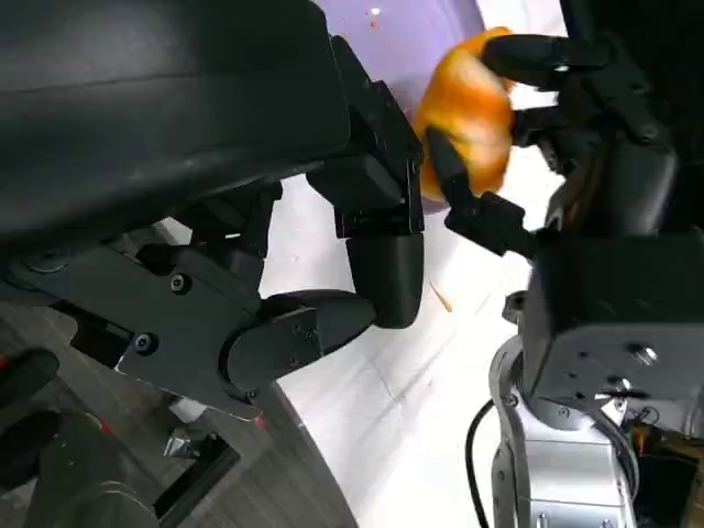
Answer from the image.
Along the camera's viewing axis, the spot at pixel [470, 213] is 0.22m out.
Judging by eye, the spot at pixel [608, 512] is 0.21m from the camera.
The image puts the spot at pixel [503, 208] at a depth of 0.22m.
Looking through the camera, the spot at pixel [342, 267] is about 0.31m away.
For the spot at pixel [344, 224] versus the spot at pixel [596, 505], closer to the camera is the spot at pixel [344, 224].
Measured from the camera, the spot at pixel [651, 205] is 0.14m away.
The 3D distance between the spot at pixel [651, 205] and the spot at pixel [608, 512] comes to 0.16m.
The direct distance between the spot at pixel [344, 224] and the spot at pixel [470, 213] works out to 0.11m.
